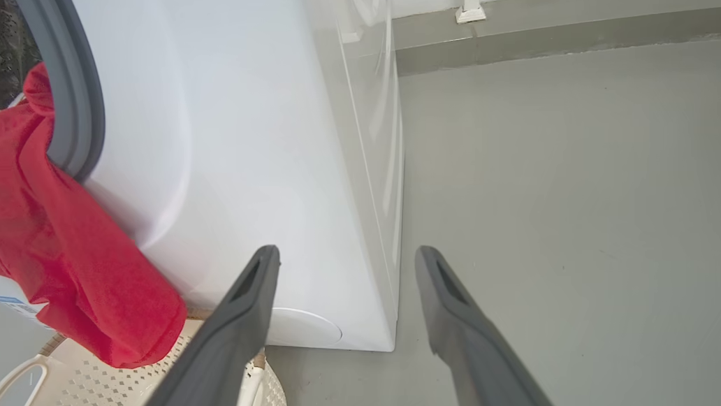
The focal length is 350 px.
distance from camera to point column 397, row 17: 94.5 centimeters
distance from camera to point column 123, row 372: 41.3 centimeters
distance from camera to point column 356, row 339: 38.4 centimeters
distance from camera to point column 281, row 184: 21.6 centimeters
